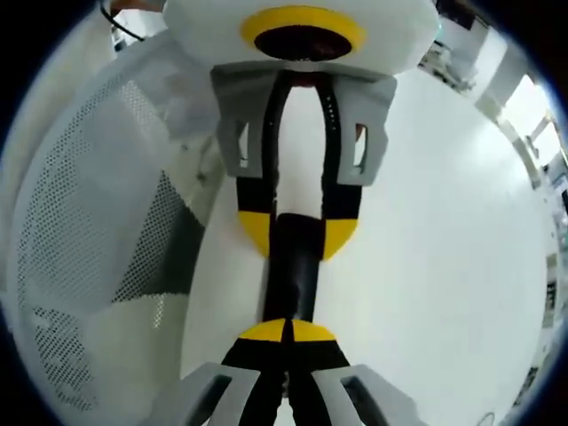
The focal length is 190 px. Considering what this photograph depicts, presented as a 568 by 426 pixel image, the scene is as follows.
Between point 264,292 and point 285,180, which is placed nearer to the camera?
point 264,292

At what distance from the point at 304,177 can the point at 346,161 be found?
0.095 meters

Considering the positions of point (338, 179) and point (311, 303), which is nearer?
point (338, 179)

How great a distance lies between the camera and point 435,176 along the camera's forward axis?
0.195 m

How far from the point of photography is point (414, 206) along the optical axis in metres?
0.181

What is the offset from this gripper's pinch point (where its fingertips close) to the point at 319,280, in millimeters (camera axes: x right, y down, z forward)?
(19, -7, 32)

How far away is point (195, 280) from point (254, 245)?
0.066 metres

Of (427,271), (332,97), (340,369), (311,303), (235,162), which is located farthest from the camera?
(427,271)

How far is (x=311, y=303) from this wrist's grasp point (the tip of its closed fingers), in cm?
1.6

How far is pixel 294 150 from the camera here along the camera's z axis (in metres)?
0.199

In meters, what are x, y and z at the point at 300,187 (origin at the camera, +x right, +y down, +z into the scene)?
(0.016, -0.038, 0.185)

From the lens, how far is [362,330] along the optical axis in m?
0.146

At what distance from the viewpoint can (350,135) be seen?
0.286 feet

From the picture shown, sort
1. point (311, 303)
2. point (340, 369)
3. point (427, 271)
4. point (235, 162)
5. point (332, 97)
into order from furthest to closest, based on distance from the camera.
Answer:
point (427, 271) > point (311, 303) > point (235, 162) > point (332, 97) > point (340, 369)

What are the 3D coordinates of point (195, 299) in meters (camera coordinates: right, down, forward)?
(-0.083, 0.069, 0.152)

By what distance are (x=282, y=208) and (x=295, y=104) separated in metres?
0.161

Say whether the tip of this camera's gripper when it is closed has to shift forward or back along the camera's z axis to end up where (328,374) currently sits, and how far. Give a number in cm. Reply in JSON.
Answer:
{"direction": "back", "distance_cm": 7.8}

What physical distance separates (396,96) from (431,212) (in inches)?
9.53

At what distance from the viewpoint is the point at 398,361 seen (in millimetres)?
132

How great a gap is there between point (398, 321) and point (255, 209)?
0.568 feet

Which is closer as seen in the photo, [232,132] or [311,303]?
[232,132]

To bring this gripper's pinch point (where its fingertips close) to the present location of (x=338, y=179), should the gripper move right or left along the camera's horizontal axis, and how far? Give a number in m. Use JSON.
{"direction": "right", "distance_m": 0.020}

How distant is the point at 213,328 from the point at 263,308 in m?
0.052

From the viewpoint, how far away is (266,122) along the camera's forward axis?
91 millimetres

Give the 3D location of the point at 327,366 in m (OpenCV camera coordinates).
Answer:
(0.017, 0.055, 0.056)

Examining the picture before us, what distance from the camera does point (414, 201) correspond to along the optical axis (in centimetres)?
18.3

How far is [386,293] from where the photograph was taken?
0.155m
